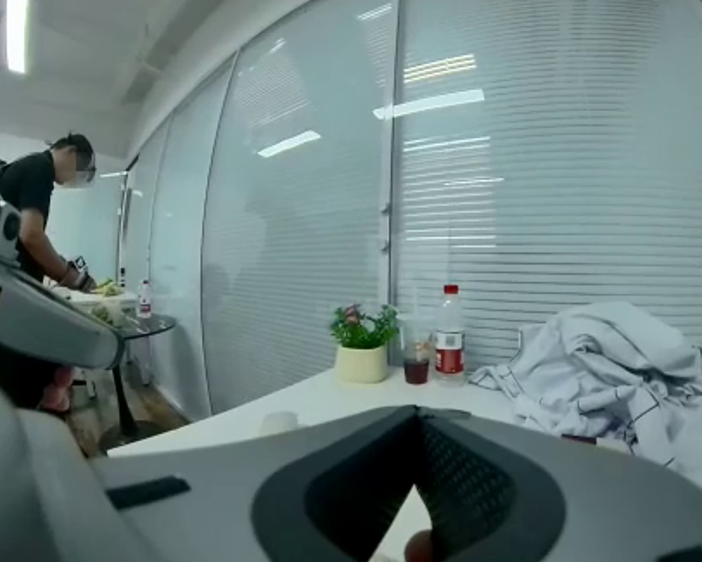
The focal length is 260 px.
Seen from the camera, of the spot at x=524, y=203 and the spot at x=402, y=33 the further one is the spot at x=402, y=33.
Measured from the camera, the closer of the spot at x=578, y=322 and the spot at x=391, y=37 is the spot at x=578, y=322.
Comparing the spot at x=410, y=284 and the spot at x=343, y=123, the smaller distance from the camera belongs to the spot at x=410, y=284.
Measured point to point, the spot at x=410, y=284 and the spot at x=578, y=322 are 0.415 meters apart.
